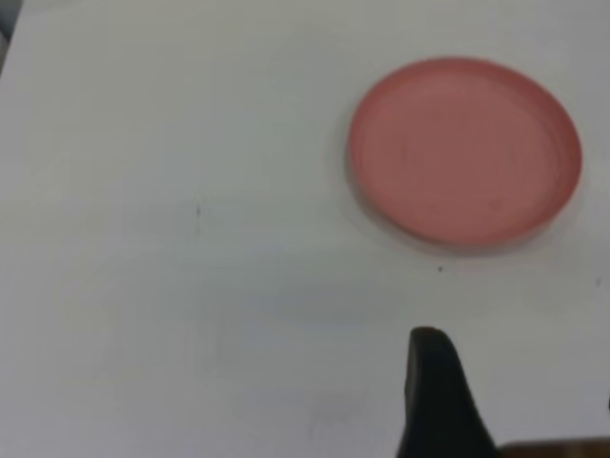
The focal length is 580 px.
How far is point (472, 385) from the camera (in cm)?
42.2
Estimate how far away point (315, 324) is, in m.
0.45
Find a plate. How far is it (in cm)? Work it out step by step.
Pixel: (464, 151)
Opposite edges: (348, 151), (581, 151)
Apparent size = 581 - 348 = 233 px
Actual size ≈ 19.7 cm
Depth = focal length * actual size / apparent size = 580 * 19.7 / 233 = 49.0 cm
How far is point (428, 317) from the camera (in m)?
0.45
